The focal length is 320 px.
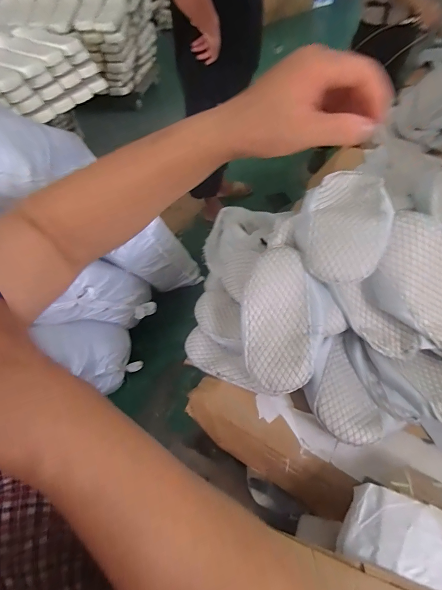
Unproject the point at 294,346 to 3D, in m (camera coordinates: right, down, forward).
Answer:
(0.159, 0.111, 0.697)

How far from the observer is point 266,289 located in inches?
29.51

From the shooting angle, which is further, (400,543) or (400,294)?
(400,294)

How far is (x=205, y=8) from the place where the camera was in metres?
1.145

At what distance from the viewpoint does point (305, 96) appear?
0.782ft

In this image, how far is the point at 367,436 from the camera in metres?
0.637

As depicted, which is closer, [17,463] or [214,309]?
[17,463]

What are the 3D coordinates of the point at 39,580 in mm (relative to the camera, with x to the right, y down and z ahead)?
(-108, 169, 191)

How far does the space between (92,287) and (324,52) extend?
117.9 centimetres

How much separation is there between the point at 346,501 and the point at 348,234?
530 mm

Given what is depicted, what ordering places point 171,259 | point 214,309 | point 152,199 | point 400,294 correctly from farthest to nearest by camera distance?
point 171,259
point 214,309
point 400,294
point 152,199

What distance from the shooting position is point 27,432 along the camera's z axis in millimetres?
129

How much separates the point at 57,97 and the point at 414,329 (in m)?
2.338

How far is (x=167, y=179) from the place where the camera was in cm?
28.7

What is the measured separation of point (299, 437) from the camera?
71.7 centimetres

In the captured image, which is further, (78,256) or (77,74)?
(77,74)

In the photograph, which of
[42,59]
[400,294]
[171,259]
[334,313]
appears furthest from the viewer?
[42,59]

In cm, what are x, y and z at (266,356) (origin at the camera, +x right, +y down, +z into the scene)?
(10.1, 13.5, 71.1)

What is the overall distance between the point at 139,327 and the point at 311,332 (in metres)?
1.174

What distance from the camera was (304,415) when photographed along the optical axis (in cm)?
74.3

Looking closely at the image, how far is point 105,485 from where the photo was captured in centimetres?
13.3

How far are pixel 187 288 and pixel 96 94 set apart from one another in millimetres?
1574

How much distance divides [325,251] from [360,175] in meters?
0.252
